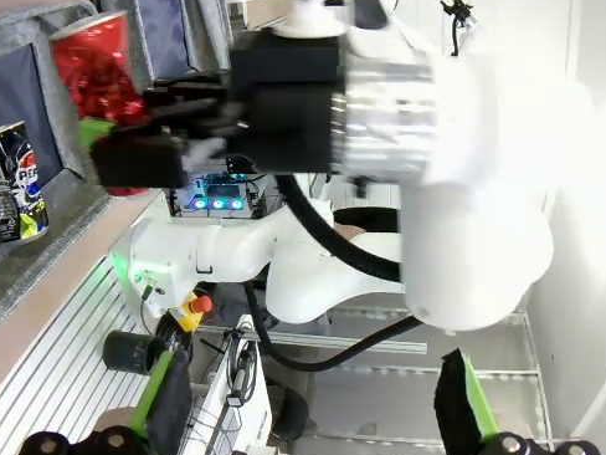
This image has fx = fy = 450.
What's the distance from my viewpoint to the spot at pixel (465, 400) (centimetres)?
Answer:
roughly 11.3 cm
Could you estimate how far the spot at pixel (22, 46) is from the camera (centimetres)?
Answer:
roughly 38.1 cm
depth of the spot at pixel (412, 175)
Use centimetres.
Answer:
roughly 26.3 cm
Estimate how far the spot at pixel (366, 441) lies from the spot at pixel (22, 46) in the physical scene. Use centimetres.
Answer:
roughly 333.6 cm
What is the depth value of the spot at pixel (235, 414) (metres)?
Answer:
roughly 1.174 m
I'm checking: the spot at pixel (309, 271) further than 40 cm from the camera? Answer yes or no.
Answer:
yes
